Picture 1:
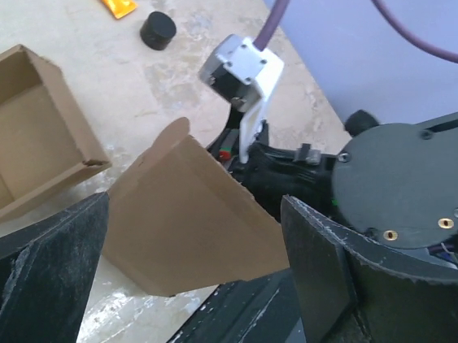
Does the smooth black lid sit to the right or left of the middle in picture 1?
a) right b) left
b
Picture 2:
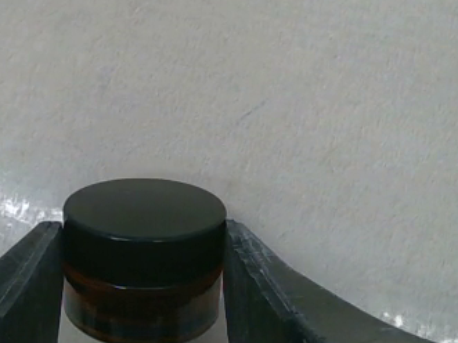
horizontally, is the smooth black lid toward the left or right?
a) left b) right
a
